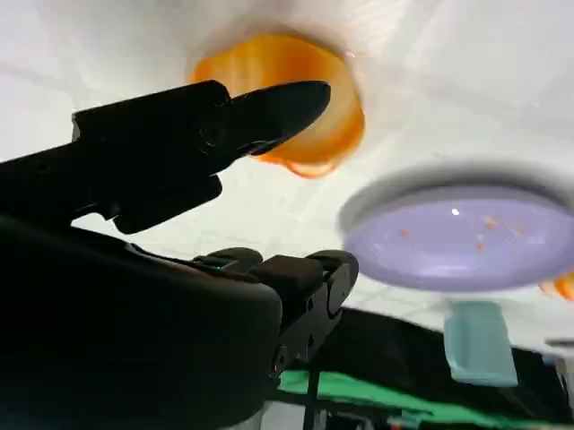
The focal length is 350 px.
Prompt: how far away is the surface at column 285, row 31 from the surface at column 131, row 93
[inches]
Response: 4.4 inches

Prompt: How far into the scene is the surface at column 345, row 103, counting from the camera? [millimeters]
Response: 191 millimeters

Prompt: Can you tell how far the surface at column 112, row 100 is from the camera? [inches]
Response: 9.1 inches

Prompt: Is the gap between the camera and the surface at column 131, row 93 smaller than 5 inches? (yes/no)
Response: No

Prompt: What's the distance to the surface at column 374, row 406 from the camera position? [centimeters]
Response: 100.7 centimeters

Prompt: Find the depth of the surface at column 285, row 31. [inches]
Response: 6.9 inches

